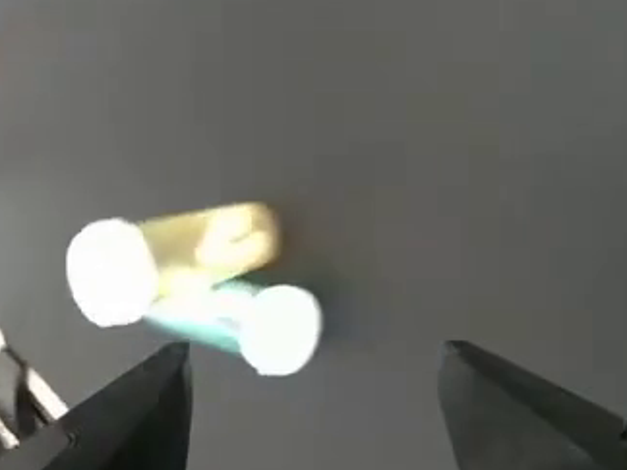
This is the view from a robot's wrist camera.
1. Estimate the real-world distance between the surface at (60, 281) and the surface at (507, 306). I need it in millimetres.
218 millimetres
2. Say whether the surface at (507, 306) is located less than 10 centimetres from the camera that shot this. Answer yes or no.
no
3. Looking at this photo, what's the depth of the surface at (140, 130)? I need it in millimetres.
239 millimetres
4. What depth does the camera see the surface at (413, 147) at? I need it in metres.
0.172 metres
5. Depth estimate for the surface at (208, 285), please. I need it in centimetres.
19.3 centimetres
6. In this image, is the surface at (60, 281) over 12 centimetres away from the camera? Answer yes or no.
yes
